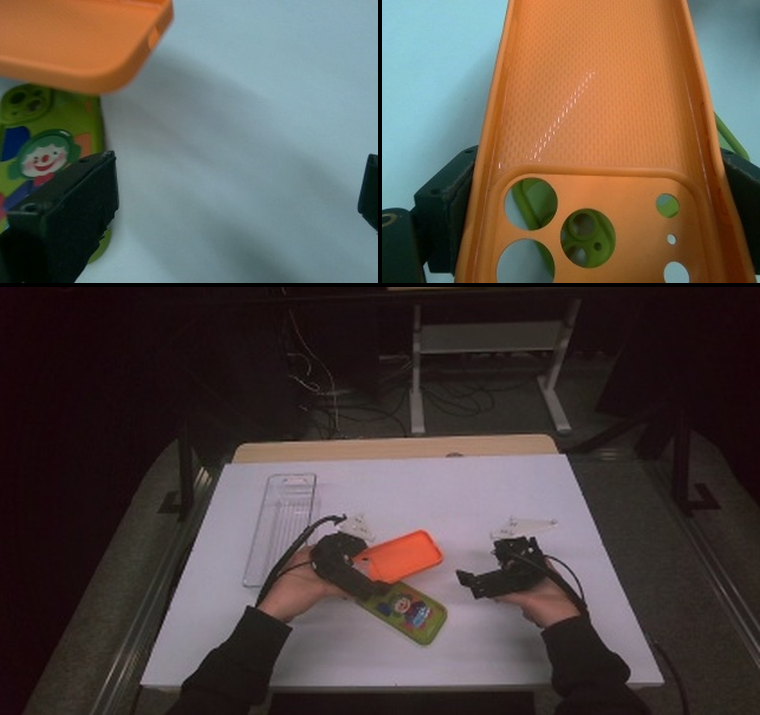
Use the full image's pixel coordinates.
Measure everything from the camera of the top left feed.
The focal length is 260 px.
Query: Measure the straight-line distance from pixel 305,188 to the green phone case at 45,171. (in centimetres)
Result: 16.9 centimetres
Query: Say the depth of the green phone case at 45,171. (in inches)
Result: 7.0 inches
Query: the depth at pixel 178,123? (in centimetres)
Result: 19.7 centimetres
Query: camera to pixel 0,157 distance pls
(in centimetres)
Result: 19.0 centimetres
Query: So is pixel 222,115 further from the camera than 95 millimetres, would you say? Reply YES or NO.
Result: YES
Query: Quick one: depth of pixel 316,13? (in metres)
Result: 0.244 metres
